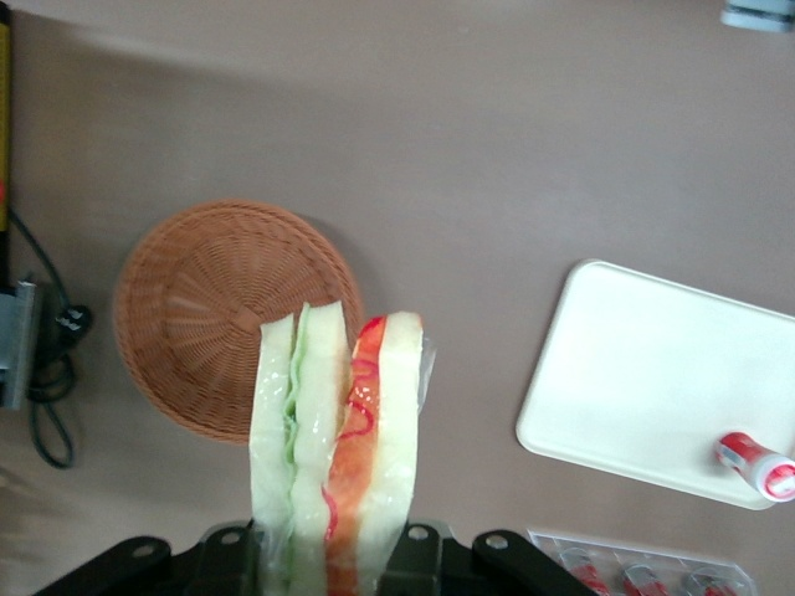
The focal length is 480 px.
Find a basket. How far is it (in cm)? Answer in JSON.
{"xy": [230, 266], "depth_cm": 58.2}
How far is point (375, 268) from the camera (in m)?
0.60
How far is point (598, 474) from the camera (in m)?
0.65
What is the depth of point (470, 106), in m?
0.57
